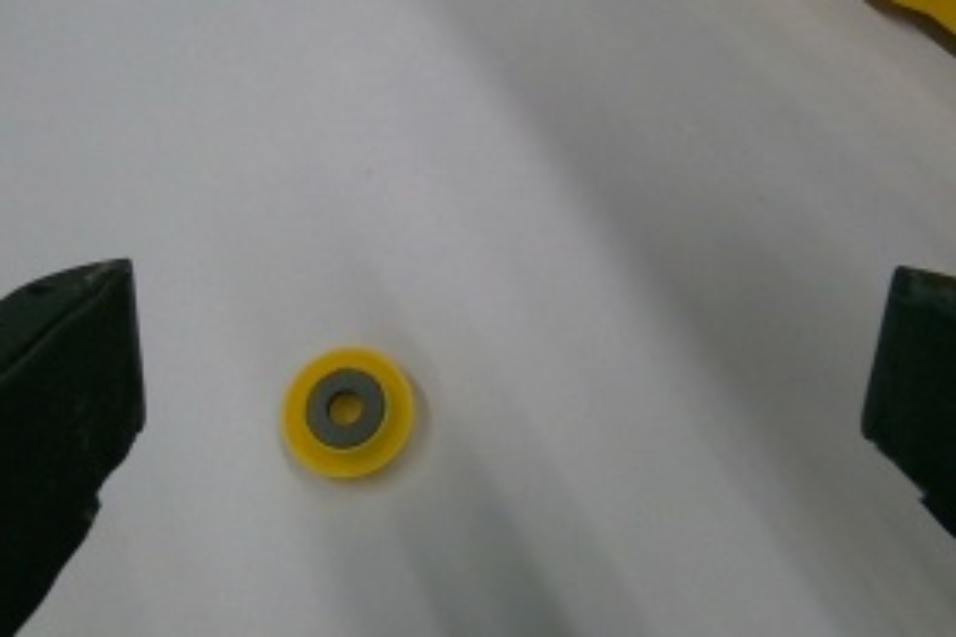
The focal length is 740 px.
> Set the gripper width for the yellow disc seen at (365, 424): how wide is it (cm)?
The yellow disc seen at (365, 424) measures 3.0 cm across.
